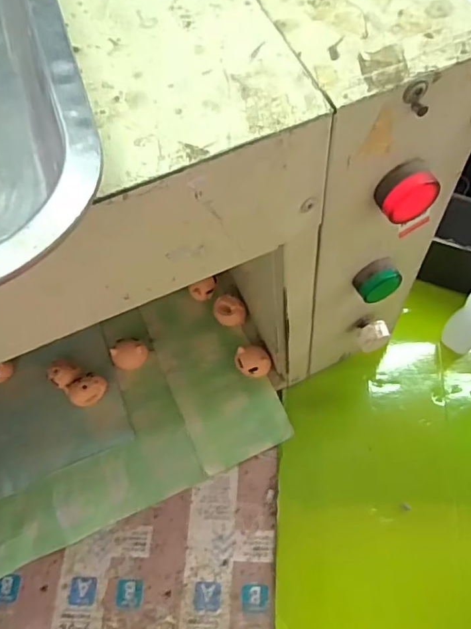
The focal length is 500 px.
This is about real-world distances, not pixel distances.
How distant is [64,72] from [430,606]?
399 millimetres

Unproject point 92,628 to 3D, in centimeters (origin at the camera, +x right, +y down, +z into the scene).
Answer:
(-10.5, 23.3, 36.7)

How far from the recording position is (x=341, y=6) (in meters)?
0.22

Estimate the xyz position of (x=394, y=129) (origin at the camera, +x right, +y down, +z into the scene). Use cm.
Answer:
(6.8, -7.8, 21.5)

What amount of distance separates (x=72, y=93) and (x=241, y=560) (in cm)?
34.0

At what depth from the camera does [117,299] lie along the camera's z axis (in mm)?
228

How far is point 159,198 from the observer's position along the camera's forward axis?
191mm

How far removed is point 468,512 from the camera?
376 millimetres

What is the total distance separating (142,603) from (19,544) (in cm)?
10.6

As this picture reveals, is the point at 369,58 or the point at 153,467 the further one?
the point at 153,467

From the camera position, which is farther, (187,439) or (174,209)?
(187,439)

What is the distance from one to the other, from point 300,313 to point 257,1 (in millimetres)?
172

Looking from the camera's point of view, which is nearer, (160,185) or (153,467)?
(160,185)

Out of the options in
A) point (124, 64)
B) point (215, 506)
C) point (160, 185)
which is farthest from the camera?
point (215, 506)

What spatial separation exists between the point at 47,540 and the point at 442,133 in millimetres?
390

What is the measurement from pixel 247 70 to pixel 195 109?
1.06 inches

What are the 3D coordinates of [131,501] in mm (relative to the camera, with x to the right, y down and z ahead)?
(-82, 151, 401)

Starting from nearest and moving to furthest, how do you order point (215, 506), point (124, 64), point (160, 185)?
point (160, 185)
point (124, 64)
point (215, 506)

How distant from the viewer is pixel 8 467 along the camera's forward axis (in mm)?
414

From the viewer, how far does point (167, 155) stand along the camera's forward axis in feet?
0.61

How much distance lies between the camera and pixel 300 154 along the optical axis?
20.3 cm

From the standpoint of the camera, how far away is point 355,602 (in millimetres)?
357

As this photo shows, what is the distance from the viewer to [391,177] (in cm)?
23.9
